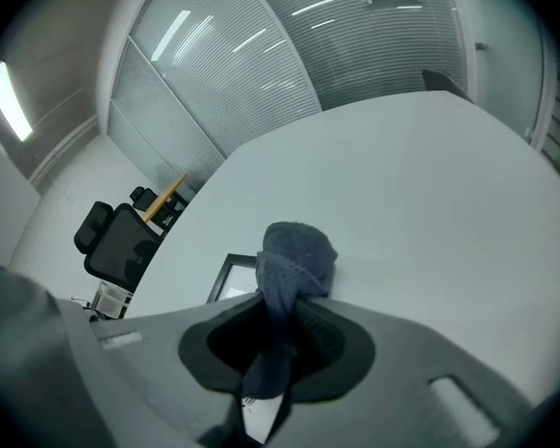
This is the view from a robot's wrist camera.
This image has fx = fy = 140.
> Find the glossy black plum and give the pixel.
I can't spot any glossy black plum.
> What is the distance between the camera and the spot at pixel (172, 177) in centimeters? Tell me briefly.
213.5 cm or so.
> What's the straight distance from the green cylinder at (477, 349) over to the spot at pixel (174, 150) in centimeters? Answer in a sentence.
I can't tell, because I don't see any green cylinder.
